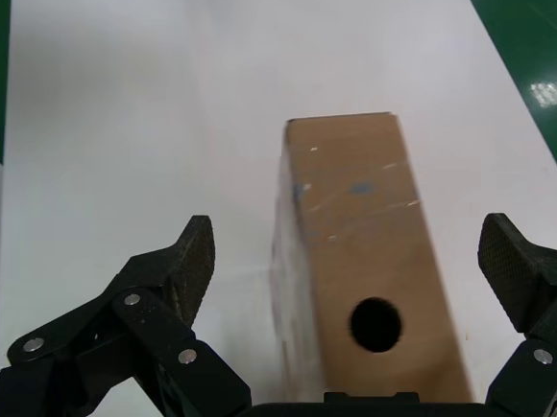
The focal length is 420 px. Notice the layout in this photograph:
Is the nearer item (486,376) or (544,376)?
(544,376)

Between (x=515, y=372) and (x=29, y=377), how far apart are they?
0.295 feet

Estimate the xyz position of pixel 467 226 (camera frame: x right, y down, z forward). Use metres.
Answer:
(0.173, 0.017, 0.367)

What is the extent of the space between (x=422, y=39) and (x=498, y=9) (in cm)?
11.6

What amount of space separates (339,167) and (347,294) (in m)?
0.051

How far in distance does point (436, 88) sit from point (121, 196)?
12.98 inches

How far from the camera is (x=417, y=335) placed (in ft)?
0.463

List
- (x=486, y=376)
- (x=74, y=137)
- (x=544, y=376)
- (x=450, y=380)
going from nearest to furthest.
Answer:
1. (x=544, y=376)
2. (x=450, y=380)
3. (x=486, y=376)
4. (x=74, y=137)

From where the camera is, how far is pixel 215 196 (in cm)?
38.6

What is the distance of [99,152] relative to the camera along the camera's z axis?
1.335 ft

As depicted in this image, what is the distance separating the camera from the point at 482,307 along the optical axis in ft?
1.105

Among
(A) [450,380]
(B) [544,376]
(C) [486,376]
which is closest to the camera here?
(B) [544,376]

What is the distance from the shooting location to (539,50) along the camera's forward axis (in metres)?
0.448

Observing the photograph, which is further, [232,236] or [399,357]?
[232,236]

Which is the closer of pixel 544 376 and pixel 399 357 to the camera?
pixel 544 376

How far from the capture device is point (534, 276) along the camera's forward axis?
0.347 ft

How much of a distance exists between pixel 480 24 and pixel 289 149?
419 mm

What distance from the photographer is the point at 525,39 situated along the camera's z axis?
0.455m

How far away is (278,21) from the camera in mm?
468

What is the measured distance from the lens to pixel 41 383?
0.081 meters

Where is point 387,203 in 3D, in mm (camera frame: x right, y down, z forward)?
(43, -2, 160)

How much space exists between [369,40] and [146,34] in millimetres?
241

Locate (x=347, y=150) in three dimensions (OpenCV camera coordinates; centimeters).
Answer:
(2.8, -2.4, 17.0)
